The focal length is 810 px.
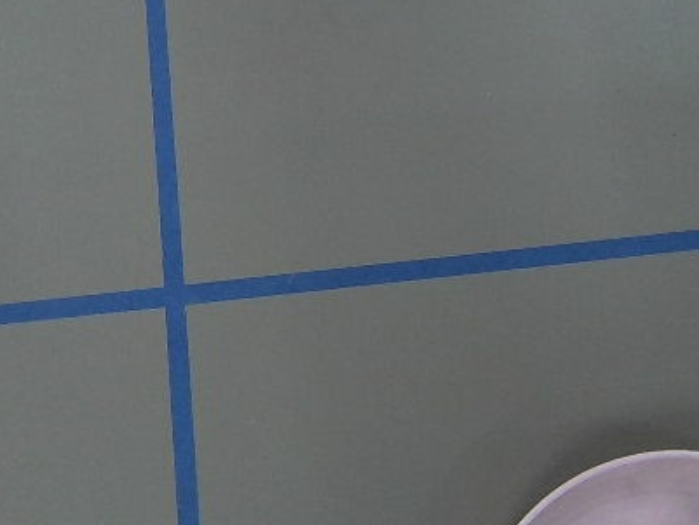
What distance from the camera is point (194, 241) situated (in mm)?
414

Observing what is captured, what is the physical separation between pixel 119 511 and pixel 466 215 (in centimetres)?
22.3

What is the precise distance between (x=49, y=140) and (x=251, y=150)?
0.106 metres

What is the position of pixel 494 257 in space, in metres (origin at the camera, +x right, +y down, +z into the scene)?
(0.074, -0.003, 0.412)

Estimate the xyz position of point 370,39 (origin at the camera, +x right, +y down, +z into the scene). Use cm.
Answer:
(1.1, -12.0, 42.8)

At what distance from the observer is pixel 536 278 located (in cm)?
41.1

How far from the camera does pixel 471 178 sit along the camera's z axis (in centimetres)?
41.8

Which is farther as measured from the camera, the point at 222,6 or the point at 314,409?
the point at 222,6

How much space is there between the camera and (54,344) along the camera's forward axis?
40.7 centimetres

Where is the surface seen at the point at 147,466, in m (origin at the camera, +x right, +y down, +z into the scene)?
(-0.098, 0.098, 0.400)

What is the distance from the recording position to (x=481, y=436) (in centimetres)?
40.1

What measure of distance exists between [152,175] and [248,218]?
0.055 meters

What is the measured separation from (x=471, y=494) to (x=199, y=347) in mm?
150

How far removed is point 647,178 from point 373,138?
0.144 metres

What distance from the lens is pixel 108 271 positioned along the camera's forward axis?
412 mm

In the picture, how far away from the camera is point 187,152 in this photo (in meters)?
0.420

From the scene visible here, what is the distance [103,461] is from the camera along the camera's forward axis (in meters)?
0.400

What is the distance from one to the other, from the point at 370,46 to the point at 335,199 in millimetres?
86

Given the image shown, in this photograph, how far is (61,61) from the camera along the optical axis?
427mm
